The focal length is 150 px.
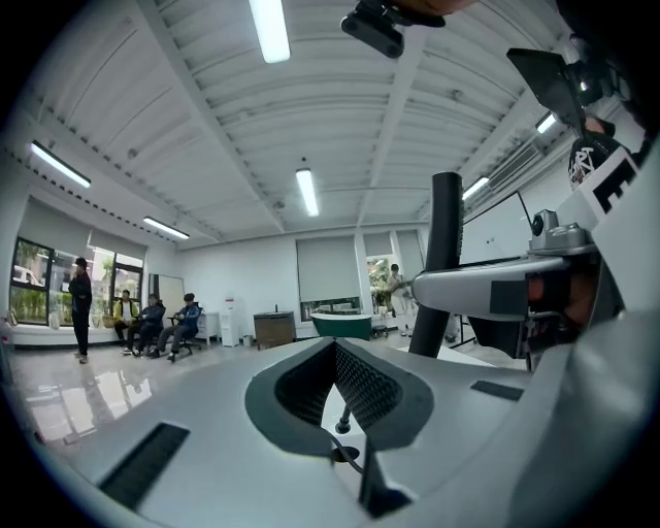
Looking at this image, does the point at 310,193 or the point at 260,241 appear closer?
the point at 310,193

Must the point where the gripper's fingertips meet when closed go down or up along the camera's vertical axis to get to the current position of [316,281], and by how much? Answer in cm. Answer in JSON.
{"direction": "down", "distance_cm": 40.5}

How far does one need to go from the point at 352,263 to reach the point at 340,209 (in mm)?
1344

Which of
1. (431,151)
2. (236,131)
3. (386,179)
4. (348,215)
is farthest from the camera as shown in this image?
(348,215)

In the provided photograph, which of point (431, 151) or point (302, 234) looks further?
point (302, 234)

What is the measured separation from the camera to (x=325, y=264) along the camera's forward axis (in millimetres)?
3849

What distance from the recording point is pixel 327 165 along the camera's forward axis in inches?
80.94

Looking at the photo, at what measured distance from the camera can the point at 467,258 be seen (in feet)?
11.608

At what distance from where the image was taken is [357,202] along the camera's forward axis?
3137 mm

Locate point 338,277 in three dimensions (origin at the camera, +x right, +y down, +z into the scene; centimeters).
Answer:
(18.6, 38.4, 380.2)

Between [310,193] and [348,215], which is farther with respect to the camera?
[348,215]

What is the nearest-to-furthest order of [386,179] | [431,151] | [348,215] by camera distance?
1. [431,151]
2. [386,179]
3. [348,215]

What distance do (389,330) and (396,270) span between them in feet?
4.648

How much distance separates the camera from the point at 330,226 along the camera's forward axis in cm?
373.6

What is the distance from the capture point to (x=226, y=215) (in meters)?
2.860

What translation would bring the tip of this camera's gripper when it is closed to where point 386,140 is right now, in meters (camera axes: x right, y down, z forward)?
(0.650, -1.512, 1.414)

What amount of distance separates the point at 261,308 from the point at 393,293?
10.019 feet

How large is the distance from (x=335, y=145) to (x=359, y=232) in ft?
7.975

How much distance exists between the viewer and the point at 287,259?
12.369 feet

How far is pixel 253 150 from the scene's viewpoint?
5.182 feet

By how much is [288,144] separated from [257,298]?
3.285 metres

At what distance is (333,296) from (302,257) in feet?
4.074

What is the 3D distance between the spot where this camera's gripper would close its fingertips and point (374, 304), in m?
3.825

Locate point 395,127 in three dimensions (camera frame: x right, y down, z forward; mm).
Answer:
(710, -1496, 1323)

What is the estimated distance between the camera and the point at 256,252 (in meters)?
3.753

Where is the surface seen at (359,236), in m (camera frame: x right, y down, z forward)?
(0.726, -0.664, 3.932)

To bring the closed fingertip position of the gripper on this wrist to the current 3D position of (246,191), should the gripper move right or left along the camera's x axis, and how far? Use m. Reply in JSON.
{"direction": "left", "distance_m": 1.438}
